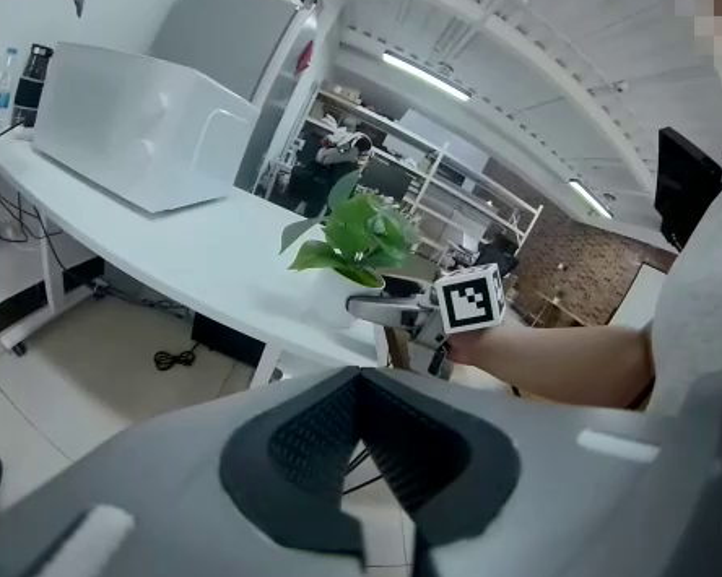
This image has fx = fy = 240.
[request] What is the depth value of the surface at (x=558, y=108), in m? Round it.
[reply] Approx. 1.90 m.
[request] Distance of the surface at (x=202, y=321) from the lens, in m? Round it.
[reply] Approx. 1.00 m.
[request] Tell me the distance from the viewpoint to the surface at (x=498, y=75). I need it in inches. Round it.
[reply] Approx. 78 in.
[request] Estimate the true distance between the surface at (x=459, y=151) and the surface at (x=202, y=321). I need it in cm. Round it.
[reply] Approx. 477 cm.
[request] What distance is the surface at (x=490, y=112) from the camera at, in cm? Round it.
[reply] Approx. 273 cm.
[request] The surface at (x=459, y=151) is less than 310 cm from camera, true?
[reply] No.
